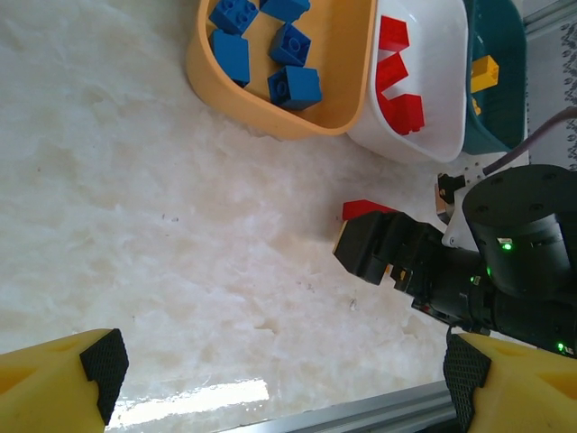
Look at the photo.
Q: in the tool frame, how should the end effector translate to align with the orange tray at pixel column 270, row 122? Answer in m. Answer: 0.013 m left, 0.014 m up
Forward gap along the tool axis between gripper tips and the orange tray at pixel column 270, row 122? Answer in m. Answer: 0.240 m
